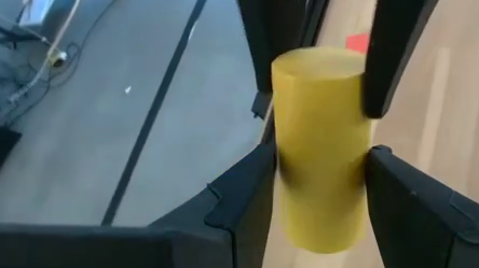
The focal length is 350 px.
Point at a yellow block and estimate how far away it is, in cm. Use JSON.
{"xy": [322, 123], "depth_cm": 9.6}
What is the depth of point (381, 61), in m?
0.09
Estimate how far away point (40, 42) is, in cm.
259.7
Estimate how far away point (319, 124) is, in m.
0.10
